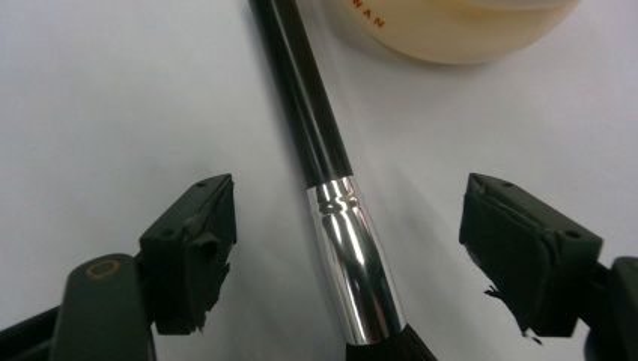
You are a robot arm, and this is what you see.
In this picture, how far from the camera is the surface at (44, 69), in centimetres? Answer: about 11.7 cm
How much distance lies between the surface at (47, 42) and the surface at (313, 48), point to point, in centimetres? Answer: about 9.7 cm
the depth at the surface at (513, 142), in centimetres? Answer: about 12.7 cm
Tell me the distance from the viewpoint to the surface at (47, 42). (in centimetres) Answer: about 11.8 cm
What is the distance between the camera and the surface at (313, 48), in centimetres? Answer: about 12.5 cm
